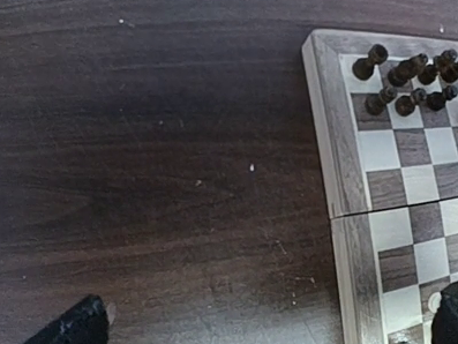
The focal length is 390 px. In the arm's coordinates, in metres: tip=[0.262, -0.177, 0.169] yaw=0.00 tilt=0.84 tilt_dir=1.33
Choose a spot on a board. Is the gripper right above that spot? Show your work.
Board: pixel (422, 187)
Where the gripper would land: (208, 291)
Gap right in the picture ≈ 0.152 m
Gap up in the picture ≈ 0.072 m
Picture right, in the arm's axes = (cos(yaw), sin(yaw)) = (cos(0.00), sin(0.00)) = (1.000, 0.000)
Picture up, in the arm's axes = (-sin(yaw), cos(yaw)) = (0.000, 1.000)
Move = gap right × picture right + gap up × picture up = 0.152 × (1.000, 0.000) + 0.072 × (0.000, 1.000) = (0.152, 0.072) m
New position = tip + move = (0.262, -0.177) + (0.152, 0.072) = (0.414, -0.105) m
Length of the move = √(0.152² + 0.072²) = 0.168 m
Lined up (within 0.02 m)? 0.168 ≥ 0.02, so no
